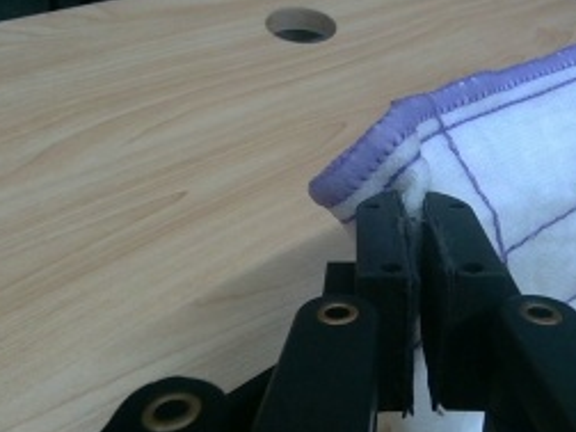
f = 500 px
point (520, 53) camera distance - 34.4 centimeters.
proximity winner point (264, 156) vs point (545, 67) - Point (545, 67).
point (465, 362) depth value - 7.4 centimeters.
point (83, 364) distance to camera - 19.1 centimeters.
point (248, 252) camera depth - 22.4 centimeters.
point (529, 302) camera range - 6.8 centimeters.
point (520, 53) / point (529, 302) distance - 33.4 centimeters.
